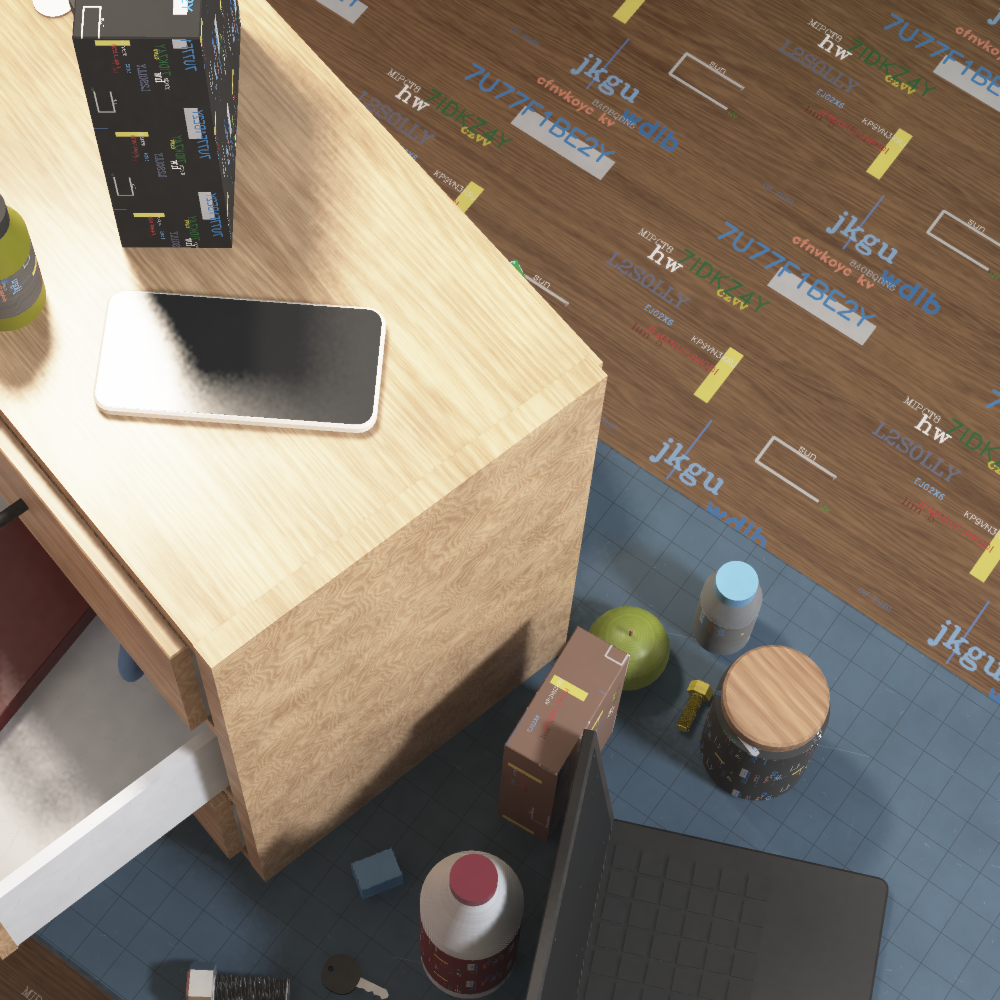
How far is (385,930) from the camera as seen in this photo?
164.0cm

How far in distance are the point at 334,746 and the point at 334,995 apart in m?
0.215

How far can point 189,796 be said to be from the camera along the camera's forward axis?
58.02 inches

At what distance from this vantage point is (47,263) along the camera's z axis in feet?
4.374

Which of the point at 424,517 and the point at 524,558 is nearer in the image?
the point at 424,517

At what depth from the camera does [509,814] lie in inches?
65.19

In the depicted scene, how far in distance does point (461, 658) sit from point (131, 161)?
0.448 metres

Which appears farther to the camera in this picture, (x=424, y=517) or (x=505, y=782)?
(x=505, y=782)

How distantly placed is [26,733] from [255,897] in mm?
225

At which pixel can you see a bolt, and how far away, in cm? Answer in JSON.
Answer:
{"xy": [232, 986], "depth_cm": 159.9}

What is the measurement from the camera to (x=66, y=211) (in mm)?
1347

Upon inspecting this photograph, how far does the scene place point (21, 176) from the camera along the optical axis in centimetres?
135.6

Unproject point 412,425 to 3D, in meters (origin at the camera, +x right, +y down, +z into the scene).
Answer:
(-0.048, -0.041, 1.299)

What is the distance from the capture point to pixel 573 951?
155.5cm

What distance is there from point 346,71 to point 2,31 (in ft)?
5.060

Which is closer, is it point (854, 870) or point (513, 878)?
point (513, 878)

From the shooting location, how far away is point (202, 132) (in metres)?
1.229

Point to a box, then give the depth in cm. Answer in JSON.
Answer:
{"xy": [164, 114], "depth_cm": 121.3}

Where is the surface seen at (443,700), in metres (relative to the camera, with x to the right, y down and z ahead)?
(-0.038, 0.137, 1.604)
